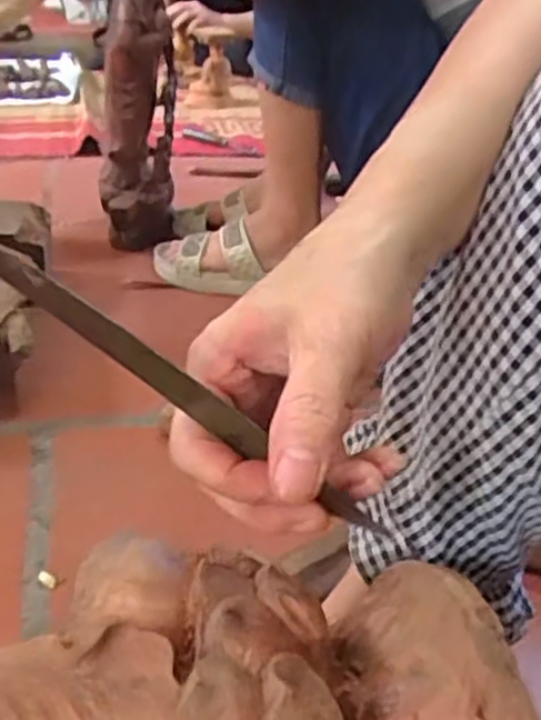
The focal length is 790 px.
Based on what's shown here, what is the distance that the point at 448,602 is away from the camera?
1.042 ft

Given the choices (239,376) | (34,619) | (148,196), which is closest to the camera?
(239,376)

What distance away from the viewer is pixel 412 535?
40.6 cm

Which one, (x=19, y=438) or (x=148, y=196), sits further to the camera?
(x=148, y=196)

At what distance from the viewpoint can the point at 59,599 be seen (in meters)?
0.582

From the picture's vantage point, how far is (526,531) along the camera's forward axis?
385mm

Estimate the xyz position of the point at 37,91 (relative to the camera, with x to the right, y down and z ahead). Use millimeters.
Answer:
(-513, -590, 1704)

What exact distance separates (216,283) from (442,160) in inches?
27.04

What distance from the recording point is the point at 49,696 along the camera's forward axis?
26.5cm

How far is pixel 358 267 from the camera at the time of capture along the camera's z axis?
284 mm

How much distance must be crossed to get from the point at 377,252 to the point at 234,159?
1.227 metres

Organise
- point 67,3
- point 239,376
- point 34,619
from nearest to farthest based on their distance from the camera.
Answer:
1. point 239,376
2. point 34,619
3. point 67,3

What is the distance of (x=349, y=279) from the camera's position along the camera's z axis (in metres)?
0.281

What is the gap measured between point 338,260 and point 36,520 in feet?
1.455

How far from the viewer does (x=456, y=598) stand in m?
0.316

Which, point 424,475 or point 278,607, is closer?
point 278,607

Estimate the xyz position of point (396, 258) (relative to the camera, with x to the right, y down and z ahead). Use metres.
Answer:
(0.047, -0.038, 0.297)

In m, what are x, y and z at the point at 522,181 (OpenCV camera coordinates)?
(0.100, -0.071, 0.319)

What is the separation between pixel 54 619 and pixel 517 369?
0.394 metres

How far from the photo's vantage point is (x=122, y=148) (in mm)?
993

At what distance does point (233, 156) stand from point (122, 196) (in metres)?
0.500

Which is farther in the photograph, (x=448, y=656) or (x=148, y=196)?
(x=148, y=196)

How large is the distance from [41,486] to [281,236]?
445 mm
